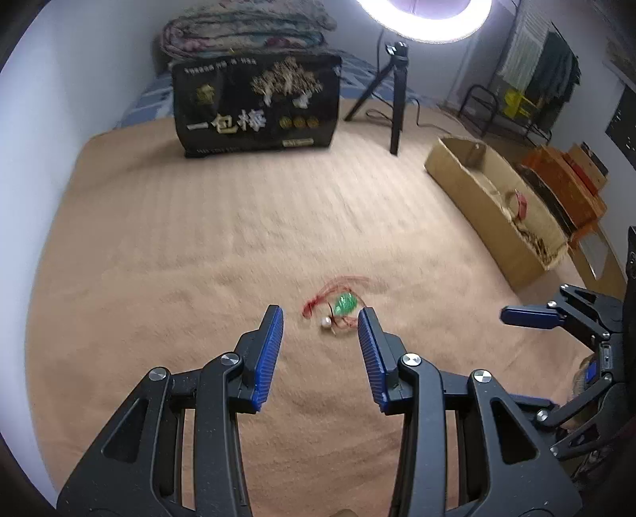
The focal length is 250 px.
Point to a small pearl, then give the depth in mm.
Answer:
[326, 323], 203 mm

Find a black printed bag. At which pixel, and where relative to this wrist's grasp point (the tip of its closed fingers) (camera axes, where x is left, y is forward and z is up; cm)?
[258, 105], offset (8.3, 15.7, 23.5)

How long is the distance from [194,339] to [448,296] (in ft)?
0.833

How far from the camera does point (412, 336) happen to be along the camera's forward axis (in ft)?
0.681

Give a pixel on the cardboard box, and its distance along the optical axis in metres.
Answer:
(469, 187), 0.285 metres

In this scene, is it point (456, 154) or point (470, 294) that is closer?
point (470, 294)

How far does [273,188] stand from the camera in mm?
293

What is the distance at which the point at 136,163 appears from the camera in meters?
0.295

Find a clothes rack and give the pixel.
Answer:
[524,99]

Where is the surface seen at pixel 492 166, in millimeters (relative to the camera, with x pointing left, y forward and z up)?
(-342, 373, 168)

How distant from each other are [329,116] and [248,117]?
117 millimetres

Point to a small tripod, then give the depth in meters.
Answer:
[399,95], 0.337 meters

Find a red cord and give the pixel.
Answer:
[309,308]

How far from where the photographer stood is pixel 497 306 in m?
0.237

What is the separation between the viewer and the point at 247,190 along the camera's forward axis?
0.286 meters

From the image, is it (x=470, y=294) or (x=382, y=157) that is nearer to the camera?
(x=470, y=294)

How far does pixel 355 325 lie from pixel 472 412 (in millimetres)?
155

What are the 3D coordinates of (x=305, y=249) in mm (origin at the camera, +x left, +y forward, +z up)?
(13, 247, 2)

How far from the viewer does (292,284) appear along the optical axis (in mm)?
223

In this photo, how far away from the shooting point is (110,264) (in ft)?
0.650

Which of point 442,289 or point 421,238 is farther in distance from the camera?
point 421,238

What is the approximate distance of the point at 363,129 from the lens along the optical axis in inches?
16.81

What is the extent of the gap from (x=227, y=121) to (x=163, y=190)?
0.127 meters
